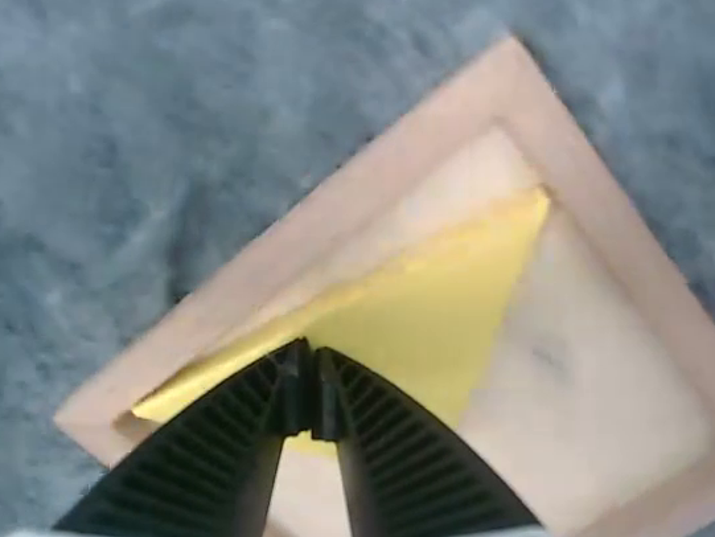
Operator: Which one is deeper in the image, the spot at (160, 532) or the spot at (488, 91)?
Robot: the spot at (488, 91)
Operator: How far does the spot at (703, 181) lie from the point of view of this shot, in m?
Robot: 0.121 metres
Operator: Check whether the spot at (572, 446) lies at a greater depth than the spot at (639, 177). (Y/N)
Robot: Y
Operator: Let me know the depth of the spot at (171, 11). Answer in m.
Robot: 0.105 metres
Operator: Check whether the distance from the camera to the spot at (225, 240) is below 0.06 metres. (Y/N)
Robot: N
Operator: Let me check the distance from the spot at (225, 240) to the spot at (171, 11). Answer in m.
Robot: 0.044 metres
